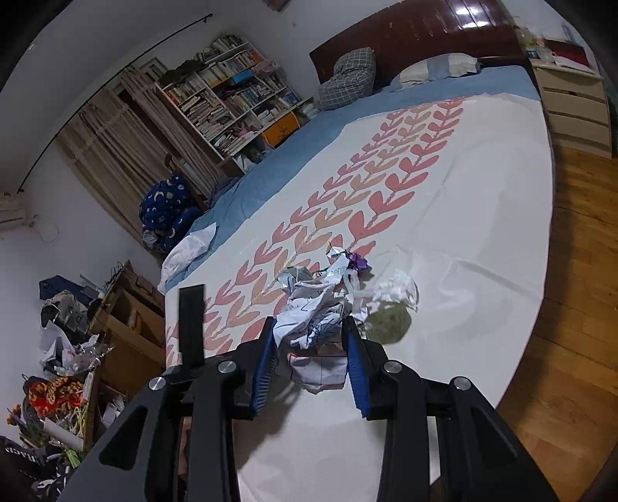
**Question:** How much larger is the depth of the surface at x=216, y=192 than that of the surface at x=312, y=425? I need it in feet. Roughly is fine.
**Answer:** About 6 feet further away.

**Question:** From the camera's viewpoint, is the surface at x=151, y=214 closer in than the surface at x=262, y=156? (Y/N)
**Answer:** Y

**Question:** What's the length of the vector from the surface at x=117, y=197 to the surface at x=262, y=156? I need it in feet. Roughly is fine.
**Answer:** It comes to 5 feet.

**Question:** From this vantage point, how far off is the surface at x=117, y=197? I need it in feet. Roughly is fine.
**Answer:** Depth: 5 feet.

